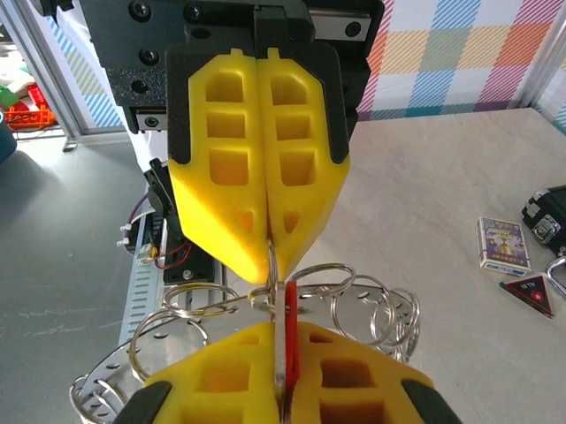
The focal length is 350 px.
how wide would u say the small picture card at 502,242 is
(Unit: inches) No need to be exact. 3 in
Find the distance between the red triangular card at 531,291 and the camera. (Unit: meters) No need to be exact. 0.46 m
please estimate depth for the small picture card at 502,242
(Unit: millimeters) 503 mm
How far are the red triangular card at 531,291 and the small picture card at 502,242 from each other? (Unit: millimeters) 76 mm
